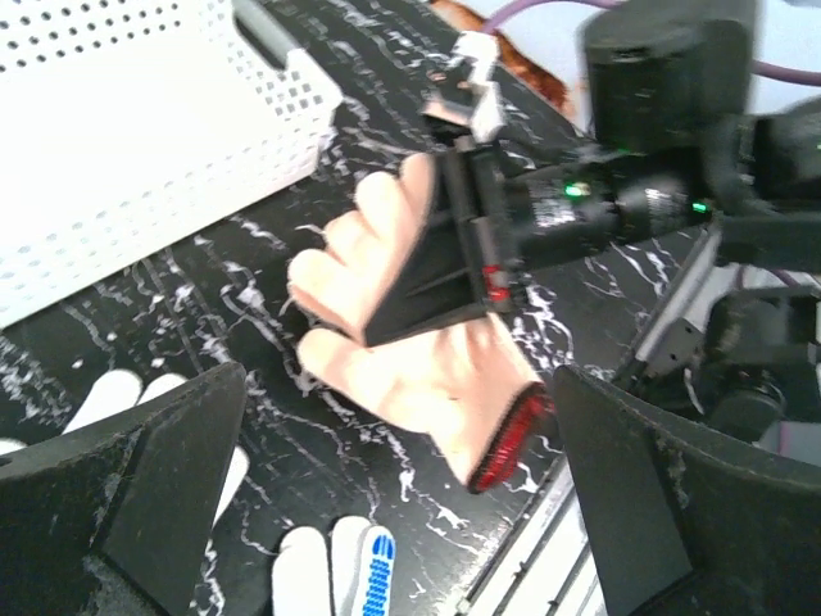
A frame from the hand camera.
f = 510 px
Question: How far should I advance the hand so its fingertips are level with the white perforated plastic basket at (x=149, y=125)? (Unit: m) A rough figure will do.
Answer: 0.31 m

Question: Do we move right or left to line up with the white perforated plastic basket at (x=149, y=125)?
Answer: Left

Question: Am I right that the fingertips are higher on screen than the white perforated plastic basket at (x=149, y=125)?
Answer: No

